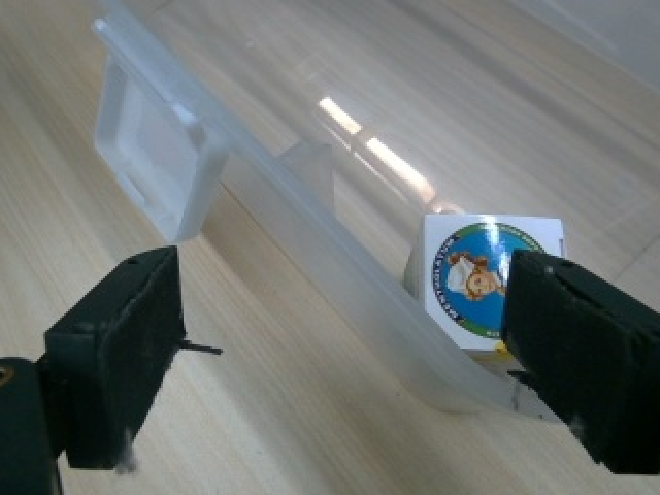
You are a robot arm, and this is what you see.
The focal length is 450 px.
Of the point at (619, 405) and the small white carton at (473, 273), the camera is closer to the point at (619, 405).
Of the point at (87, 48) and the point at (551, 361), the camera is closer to the point at (551, 361).
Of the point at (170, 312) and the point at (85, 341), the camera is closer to the point at (85, 341).
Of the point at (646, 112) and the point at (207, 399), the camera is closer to the point at (207, 399).
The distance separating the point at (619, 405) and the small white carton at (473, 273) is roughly 76 millimetres.
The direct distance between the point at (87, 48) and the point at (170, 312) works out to 277 millimetres.
